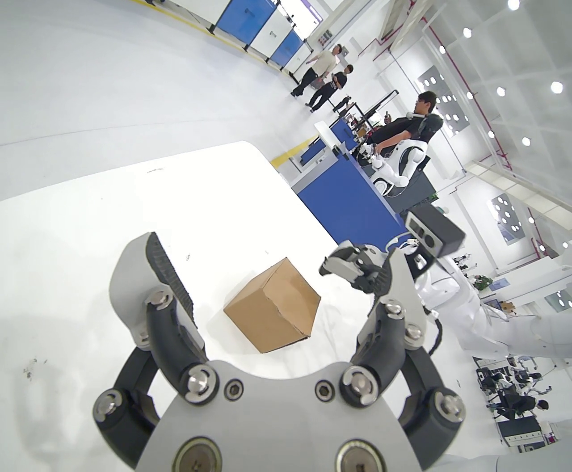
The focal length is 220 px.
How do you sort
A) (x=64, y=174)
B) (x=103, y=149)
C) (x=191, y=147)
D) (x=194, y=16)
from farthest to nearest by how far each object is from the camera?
(x=194, y=16), (x=191, y=147), (x=103, y=149), (x=64, y=174)

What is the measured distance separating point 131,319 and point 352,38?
7193 millimetres

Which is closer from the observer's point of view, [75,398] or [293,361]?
[75,398]

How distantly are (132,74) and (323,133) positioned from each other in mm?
1632

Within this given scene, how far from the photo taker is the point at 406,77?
15.967ft

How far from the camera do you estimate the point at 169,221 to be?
290mm

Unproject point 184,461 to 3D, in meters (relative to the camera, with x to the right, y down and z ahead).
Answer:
(-0.022, 0.052, 0.046)

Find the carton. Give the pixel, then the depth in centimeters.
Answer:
(272, 311), 25.0 centimeters

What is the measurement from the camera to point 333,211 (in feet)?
3.837

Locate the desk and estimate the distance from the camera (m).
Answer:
[90, 223], 0.217 m

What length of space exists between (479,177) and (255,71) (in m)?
5.478

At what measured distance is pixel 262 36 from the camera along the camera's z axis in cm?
398.4

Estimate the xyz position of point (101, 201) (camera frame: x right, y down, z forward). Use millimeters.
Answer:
(-205, -47, 238)

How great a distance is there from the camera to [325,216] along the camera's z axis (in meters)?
1.194

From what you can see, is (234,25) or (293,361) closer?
(293,361)

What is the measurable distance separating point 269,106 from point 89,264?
3978mm

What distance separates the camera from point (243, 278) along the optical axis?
33.5 cm

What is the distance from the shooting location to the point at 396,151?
2142 millimetres

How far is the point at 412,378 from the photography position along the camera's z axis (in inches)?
2.88
